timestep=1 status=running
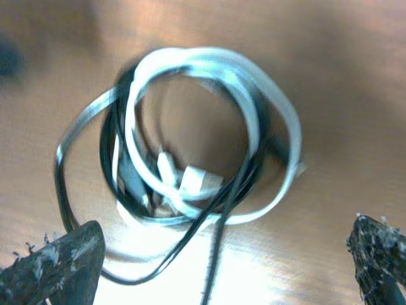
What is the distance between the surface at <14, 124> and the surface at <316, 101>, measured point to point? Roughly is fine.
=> about 22 cm
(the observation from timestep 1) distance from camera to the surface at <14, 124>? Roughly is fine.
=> about 21 cm
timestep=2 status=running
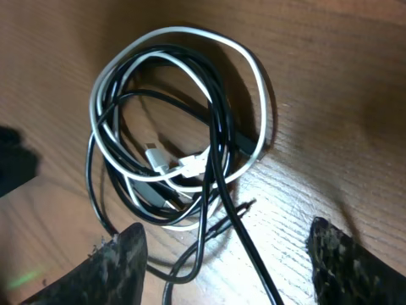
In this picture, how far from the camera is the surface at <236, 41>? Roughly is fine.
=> about 16 cm
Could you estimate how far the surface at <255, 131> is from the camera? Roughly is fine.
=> about 16 cm
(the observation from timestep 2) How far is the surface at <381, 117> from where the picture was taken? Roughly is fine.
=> about 13 cm
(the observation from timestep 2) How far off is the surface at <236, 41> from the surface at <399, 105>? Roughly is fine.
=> about 9 cm
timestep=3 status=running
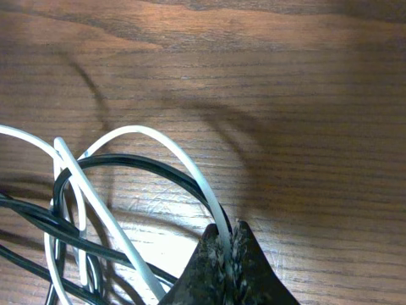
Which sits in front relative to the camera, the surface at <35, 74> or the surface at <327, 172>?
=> the surface at <327, 172>
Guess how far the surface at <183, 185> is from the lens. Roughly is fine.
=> about 13 cm
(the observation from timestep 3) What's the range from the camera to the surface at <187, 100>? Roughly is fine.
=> about 14 cm
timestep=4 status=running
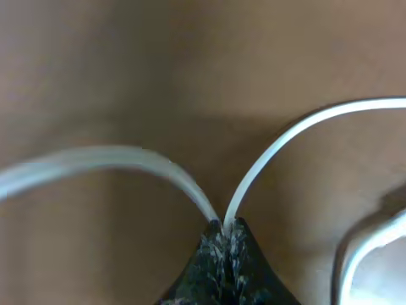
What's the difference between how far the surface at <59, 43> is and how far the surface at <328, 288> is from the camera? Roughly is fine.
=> about 3 cm
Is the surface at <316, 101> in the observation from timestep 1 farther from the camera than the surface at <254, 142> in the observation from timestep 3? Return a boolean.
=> true
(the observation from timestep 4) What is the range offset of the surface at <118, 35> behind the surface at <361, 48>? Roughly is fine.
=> about 2 cm
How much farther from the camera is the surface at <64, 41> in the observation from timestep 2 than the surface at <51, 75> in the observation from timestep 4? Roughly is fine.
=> 12 cm
